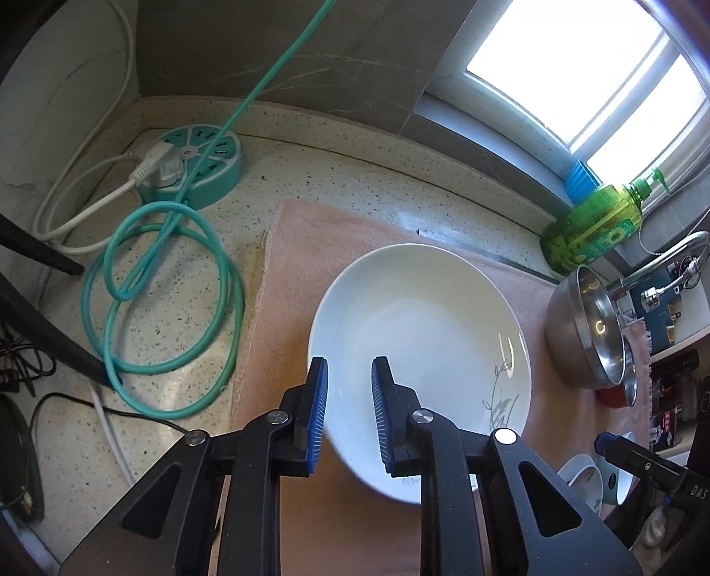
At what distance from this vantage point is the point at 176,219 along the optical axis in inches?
7.47

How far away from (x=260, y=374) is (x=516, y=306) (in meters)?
0.256

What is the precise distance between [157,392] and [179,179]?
0.584 feet

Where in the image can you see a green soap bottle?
(595,231)

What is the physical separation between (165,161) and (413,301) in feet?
0.766

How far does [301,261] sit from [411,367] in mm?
107

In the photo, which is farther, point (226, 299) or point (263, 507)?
point (226, 299)

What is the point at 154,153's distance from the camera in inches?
6.10

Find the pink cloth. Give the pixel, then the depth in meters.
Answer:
[302, 248], 0.191 meters

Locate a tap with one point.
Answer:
(666, 262)

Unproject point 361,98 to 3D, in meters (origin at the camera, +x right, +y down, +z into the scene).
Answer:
(0.013, -0.224, 0.252)

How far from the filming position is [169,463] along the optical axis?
5.3 cm

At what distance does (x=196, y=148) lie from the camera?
0.700 feet

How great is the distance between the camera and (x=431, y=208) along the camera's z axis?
0.324 meters

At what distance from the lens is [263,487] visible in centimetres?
5.0

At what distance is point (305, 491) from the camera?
0.129 m

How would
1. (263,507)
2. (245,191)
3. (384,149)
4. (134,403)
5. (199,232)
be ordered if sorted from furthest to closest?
(384,149) > (245,191) > (199,232) > (134,403) > (263,507)

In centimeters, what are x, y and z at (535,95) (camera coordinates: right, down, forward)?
(33.2, -35.8, 30.2)

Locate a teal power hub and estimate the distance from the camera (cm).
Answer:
[195,164], 18.5 cm

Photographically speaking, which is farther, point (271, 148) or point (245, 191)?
point (271, 148)

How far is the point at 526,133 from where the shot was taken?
13.74 inches
